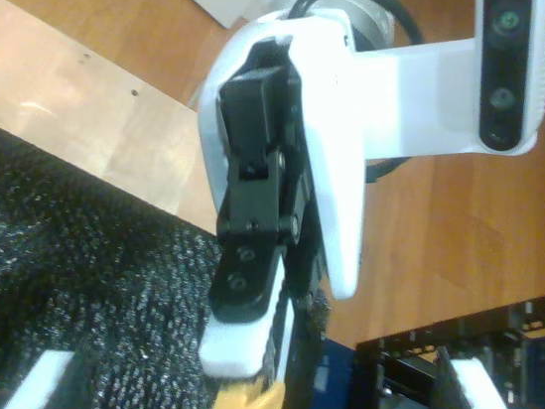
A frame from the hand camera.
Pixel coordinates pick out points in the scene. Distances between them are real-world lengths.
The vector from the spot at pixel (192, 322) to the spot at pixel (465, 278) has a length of 1.69 m.
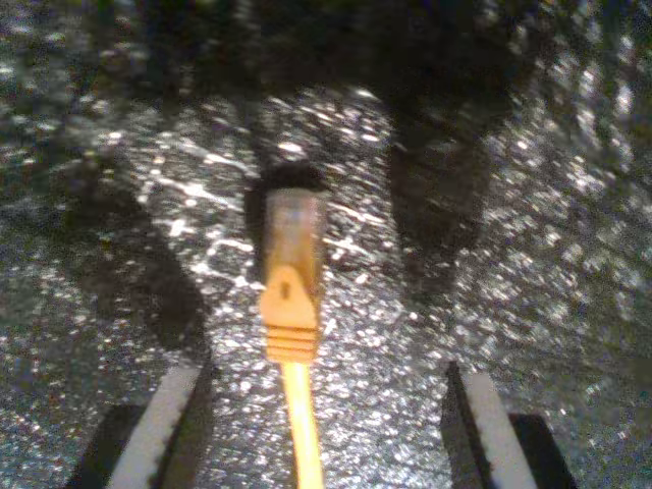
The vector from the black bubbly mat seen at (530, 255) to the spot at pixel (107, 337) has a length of 0.10 m.
